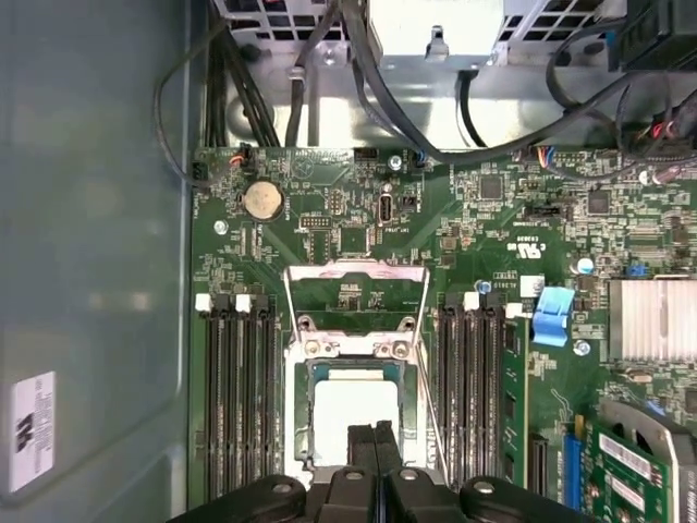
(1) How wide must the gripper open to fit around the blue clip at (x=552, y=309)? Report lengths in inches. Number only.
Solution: 0.6
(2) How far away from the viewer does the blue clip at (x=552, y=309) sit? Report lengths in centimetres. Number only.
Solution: 22.6
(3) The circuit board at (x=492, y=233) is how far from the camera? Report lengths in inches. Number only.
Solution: 9.2
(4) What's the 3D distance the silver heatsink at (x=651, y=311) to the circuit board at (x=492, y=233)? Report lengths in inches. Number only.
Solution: 3.5
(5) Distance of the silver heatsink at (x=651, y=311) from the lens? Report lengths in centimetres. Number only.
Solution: 22.1
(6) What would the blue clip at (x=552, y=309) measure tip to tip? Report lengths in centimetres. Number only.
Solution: 3.0
